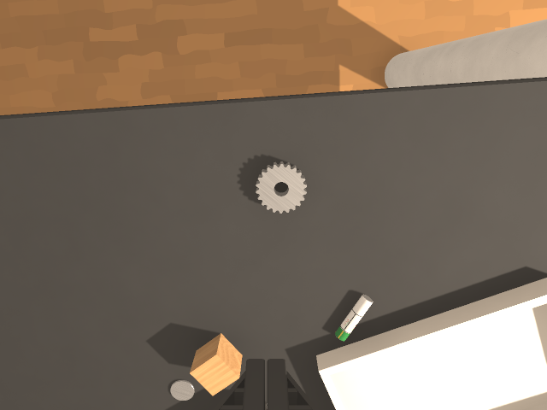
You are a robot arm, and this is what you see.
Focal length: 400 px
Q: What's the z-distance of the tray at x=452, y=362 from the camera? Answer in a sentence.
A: The depth is 0.364 meters.
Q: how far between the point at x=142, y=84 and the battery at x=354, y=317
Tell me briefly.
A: 0.774 meters
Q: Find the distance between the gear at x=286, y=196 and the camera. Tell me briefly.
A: 0.312 meters or so.
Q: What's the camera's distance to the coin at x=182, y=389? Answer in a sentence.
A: The coin at x=182, y=389 sits about 0.376 meters away.
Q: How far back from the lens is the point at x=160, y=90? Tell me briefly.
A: Around 0.920 meters.
